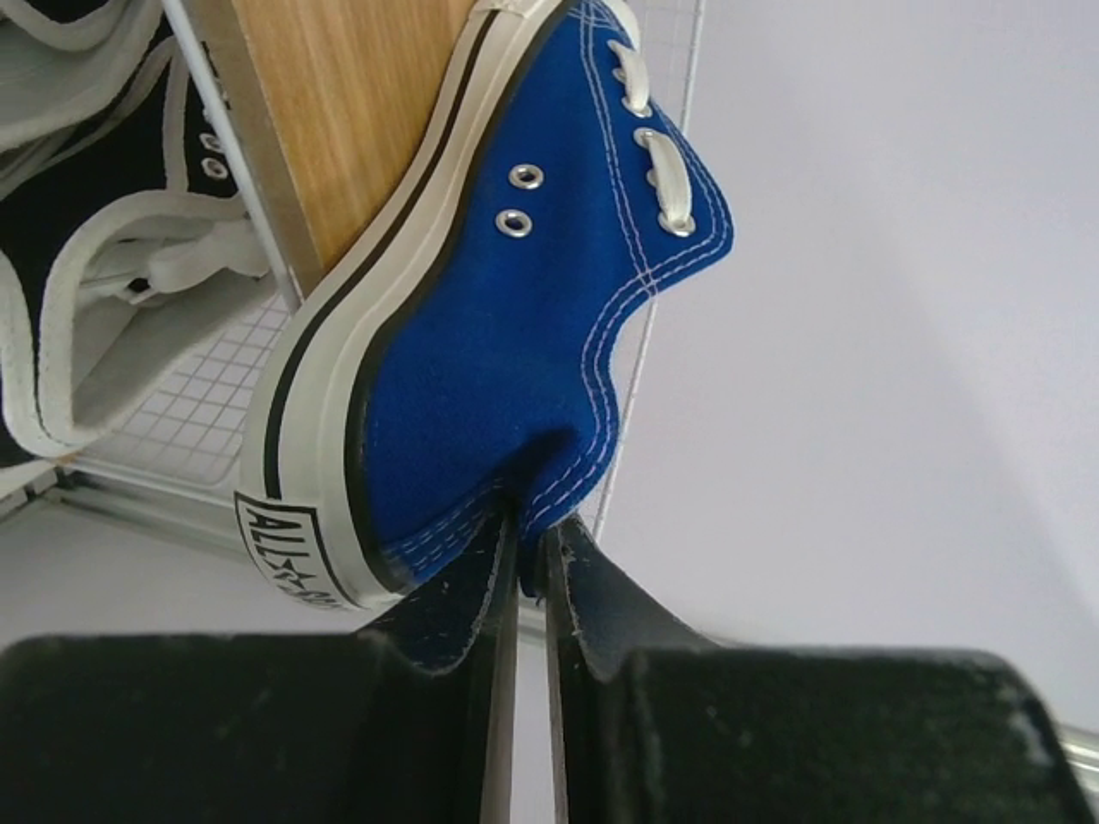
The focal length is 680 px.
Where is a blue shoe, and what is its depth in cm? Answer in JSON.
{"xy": [437, 393], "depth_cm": 13.8}
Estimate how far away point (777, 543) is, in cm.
48.5
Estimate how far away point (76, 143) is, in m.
0.20
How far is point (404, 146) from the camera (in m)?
0.17
